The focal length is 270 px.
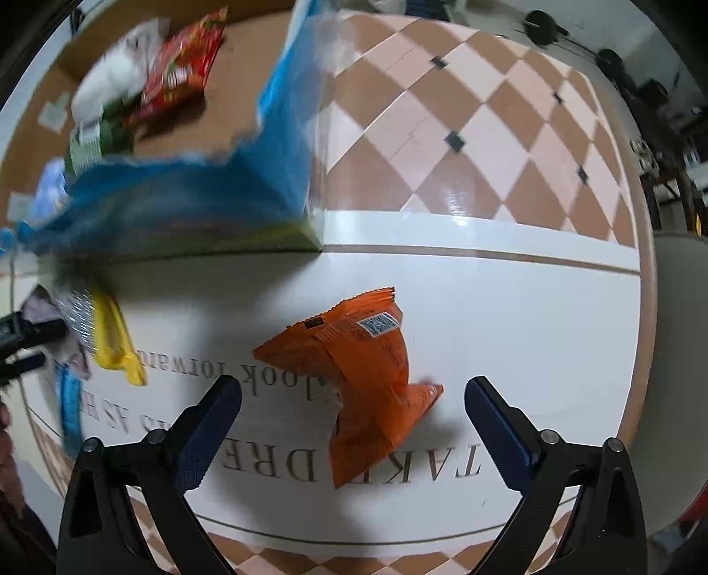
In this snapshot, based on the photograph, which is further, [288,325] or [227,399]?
[288,325]

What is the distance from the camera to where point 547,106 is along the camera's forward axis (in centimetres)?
13.9

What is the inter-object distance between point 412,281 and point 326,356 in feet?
0.202

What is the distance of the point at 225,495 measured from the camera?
0.150 meters

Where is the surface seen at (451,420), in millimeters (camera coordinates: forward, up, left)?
(146, -73, -60)

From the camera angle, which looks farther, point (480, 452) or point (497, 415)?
point (480, 452)

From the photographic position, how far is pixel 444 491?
14.7 cm

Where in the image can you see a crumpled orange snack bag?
[358, 376]

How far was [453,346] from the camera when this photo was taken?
0.476 ft

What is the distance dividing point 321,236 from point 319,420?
103 mm

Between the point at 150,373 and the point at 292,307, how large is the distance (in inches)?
4.66

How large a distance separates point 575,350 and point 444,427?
111 mm

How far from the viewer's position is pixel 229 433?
14.8 centimetres

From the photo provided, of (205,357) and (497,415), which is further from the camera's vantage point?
(205,357)

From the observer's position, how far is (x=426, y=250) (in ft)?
0.474

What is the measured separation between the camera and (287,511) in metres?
0.150

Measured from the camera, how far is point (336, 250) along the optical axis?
0.145m

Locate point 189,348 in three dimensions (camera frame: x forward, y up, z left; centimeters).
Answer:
(14.7, -3.0, 10.1)
